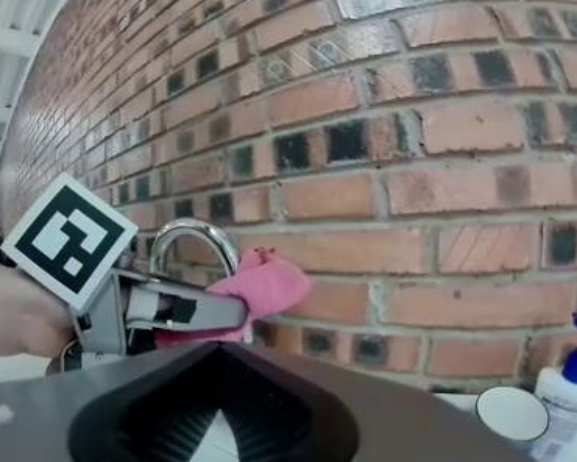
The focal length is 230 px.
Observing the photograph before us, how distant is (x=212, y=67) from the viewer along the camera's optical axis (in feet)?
1.05

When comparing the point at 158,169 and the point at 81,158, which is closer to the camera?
the point at 158,169

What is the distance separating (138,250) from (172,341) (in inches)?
13.46

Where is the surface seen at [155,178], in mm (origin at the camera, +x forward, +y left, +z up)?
(386, 246, 101)

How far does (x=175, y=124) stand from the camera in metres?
0.36

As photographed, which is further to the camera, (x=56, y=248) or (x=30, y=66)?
(x=30, y=66)

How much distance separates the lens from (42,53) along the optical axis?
762 millimetres

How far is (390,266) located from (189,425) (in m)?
0.24

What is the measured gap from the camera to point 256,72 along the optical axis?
29.5cm

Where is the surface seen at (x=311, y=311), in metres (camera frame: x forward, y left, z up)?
(0.299, -0.031, -0.102)

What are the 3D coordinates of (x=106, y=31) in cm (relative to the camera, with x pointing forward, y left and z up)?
(43.4, 49.5, 61.7)

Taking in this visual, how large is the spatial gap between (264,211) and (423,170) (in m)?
0.19

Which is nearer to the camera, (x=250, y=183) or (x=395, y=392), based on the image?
(x=395, y=392)

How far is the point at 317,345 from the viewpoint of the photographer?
29.9cm

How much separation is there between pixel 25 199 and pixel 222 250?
5.734 ft

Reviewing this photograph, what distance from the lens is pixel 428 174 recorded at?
0.24 metres

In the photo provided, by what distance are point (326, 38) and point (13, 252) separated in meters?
0.38

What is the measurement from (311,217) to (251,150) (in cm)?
12.1

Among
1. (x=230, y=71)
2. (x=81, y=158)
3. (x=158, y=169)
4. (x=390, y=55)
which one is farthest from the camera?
(x=81, y=158)

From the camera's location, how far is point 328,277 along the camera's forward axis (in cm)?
28.9

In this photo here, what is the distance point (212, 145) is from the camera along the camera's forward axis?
33.3 cm

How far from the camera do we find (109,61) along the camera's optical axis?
0.43 m

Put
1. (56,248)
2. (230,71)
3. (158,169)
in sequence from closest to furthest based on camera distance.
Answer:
(56,248)
(230,71)
(158,169)
